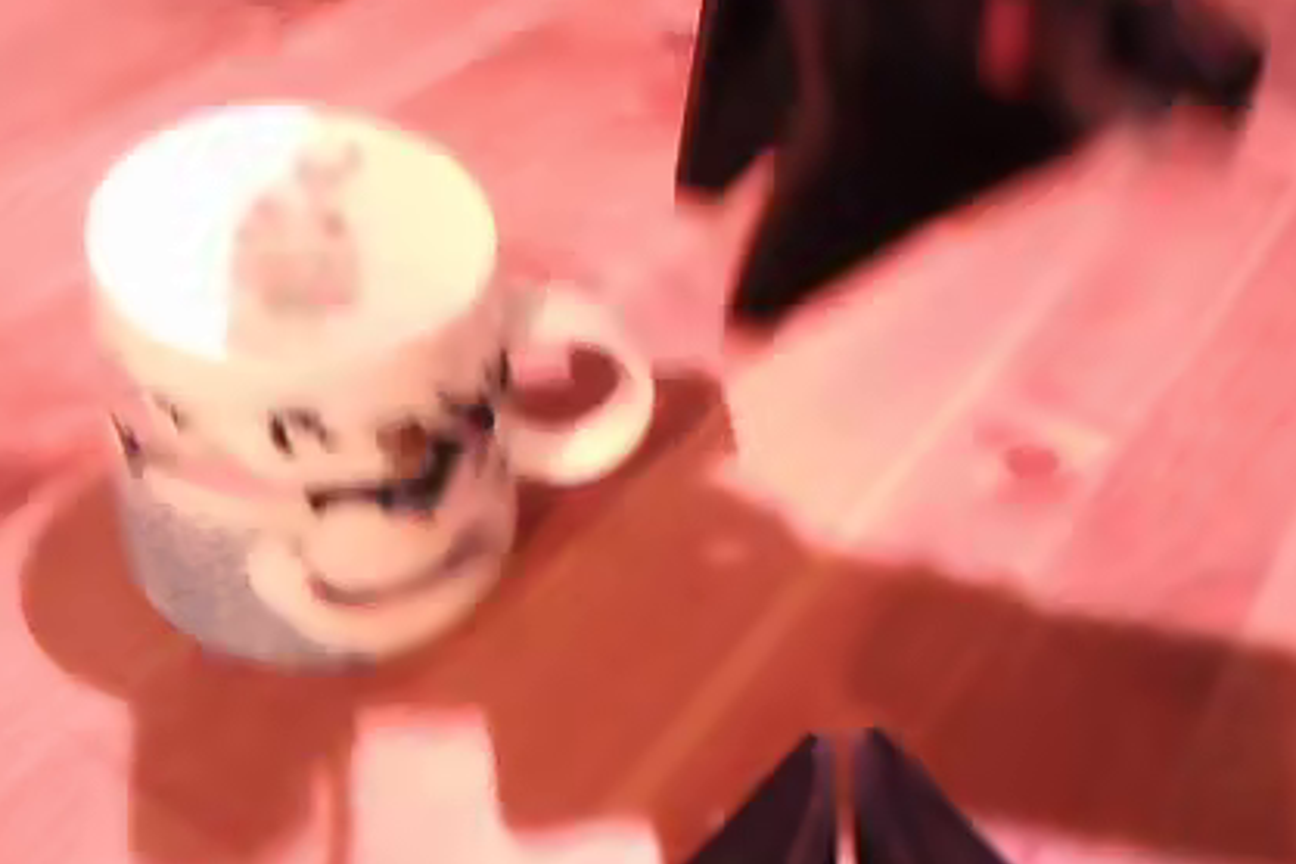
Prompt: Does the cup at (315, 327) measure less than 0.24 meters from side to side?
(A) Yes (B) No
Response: (A)

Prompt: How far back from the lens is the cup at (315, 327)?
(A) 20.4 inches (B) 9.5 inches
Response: (B)

